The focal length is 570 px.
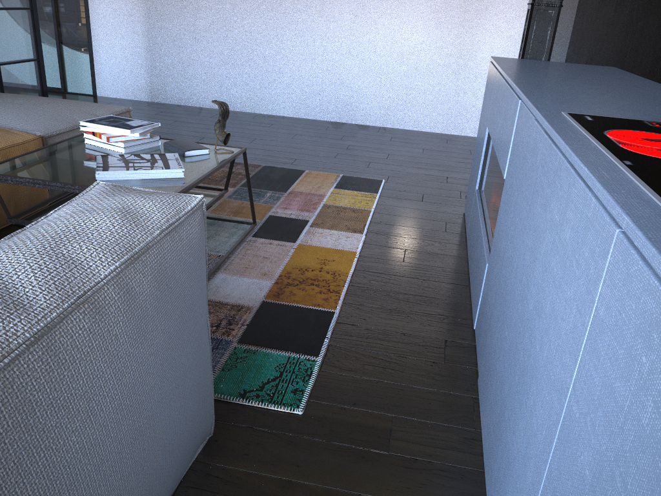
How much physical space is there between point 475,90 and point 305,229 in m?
2.92

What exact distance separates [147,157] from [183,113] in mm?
3190

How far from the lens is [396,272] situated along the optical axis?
2.46 metres

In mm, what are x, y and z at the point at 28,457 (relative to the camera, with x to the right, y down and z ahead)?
(-375, 256, 712)

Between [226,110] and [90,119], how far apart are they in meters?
0.59

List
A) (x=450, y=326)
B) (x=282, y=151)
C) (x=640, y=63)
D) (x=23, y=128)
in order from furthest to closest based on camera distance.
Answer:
(x=640, y=63) > (x=282, y=151) > (x=23, y=128) > (x=450, y=326)

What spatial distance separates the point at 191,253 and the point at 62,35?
538cm

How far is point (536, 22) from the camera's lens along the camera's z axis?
3.01 m

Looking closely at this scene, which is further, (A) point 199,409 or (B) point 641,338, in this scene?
(A) point 199,409

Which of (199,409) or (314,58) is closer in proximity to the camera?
(199,409)

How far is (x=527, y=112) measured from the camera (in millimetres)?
1571

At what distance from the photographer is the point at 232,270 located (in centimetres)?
235

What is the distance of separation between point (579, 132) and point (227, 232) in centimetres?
183

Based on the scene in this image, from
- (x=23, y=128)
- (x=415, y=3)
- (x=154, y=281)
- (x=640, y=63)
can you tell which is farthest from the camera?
(x=640, y=63)

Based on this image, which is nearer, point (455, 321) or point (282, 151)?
point (455, 321)

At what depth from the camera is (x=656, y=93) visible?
1910mm

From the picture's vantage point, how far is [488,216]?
2221mm

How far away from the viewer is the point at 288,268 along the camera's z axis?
2403mm

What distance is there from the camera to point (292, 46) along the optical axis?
517cm

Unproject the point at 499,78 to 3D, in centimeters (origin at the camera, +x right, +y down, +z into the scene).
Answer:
(70, -72, 238)

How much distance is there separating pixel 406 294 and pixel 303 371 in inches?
27.0

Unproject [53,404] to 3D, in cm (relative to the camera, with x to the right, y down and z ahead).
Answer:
(-37, 20, 76)

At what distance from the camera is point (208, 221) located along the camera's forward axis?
9.24 ft
